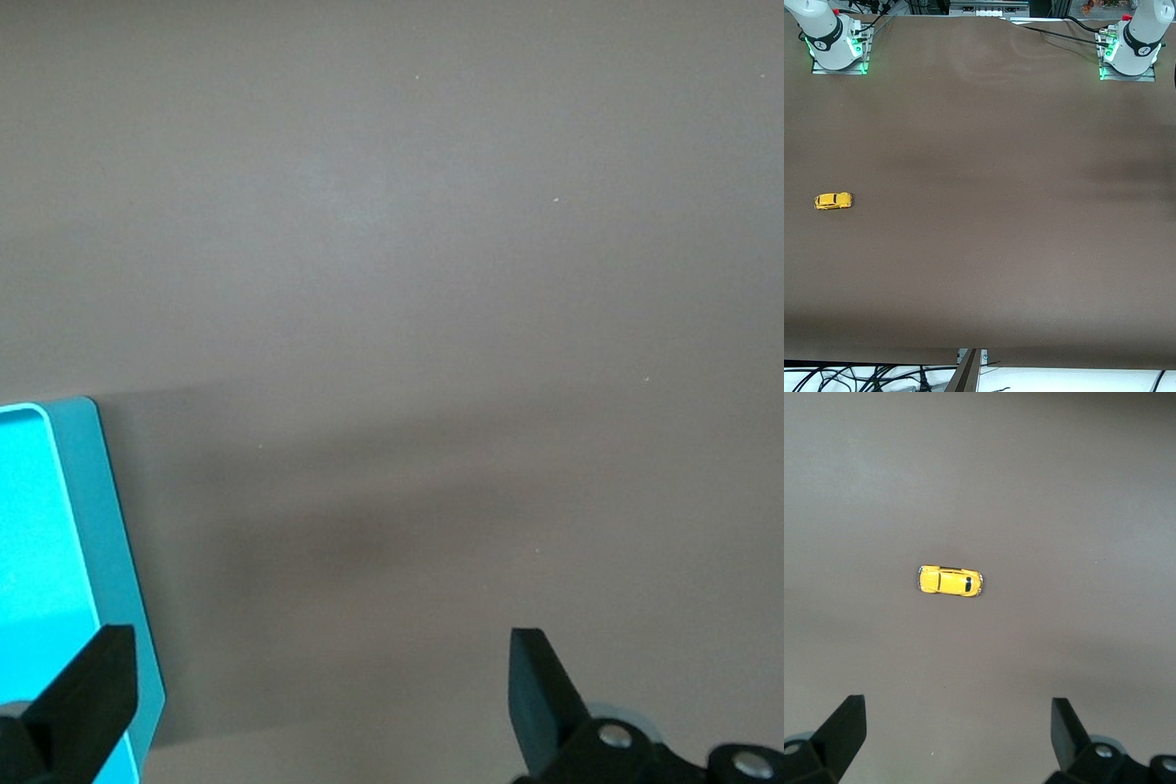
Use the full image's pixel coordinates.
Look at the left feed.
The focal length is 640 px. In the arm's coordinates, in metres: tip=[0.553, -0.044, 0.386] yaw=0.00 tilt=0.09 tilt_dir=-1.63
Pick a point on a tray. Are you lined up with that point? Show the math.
Tray: pixel (108, 523)
Going straight down, the gripper lands at: (357, 390)
Error right in the image ≈ -0.210 m
Error up in the image ≈ -0.103 m
Image right, in the arm's axes = (cos(yaw), sin(yaw)) = (cos(0.00), sin(0.00)) = (1.000, 0.000)
Image up, in the arm's axes = (-sin(yaw), cos(yaw)) = (0.000, 1.000)
Move = error right × image right + error up × image up = -0.210 × (1.000, 0.000) + (-0.103) × (0.000, 1.000) = (-0.210, -0.103) m
Target = tip + move = (0.553, -0.044) + (-0.210, -0.103) = (0.343, -0.147) m
Length of the move = √((-0.210)² + (-0.103)²) = 0.234 m
Lined up (within 0.02 m)? 0.234 ≥ 0.02, so no
